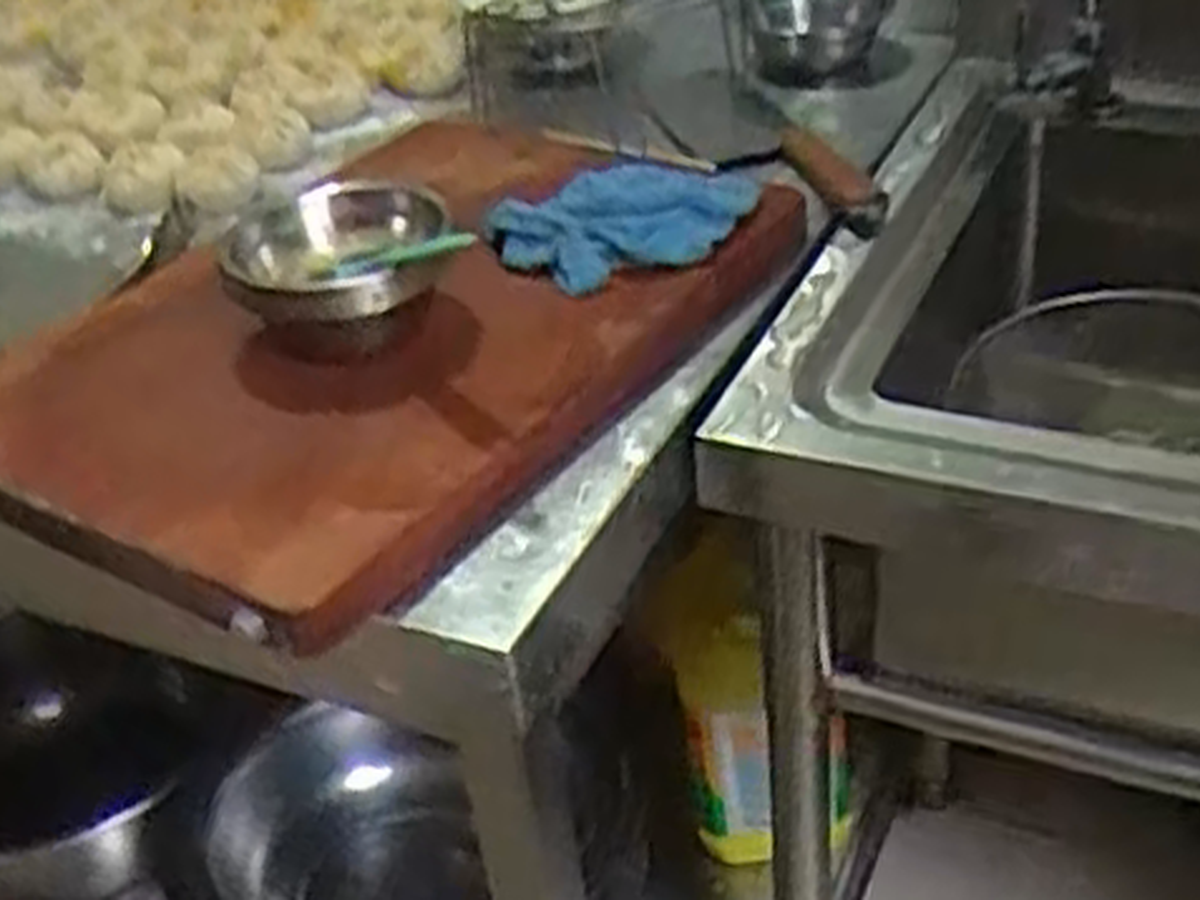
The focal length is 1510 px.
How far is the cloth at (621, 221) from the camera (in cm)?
94.4
